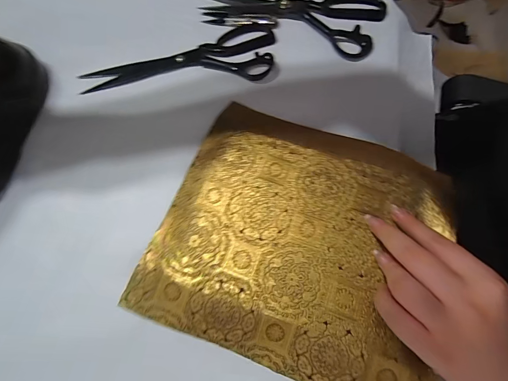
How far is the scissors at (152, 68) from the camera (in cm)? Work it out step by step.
Opposite edges: (78, 77), (275, 62)
Physical size across the view ≈ 24.8 cm
Size in the image = √((275 - 78)² + (77 - 62)²) = 198 px
Focal length ≈ 310 px
Distance = focal length × physical size / size in the image = 310 × 24.8 / 198 = 38.8 cm
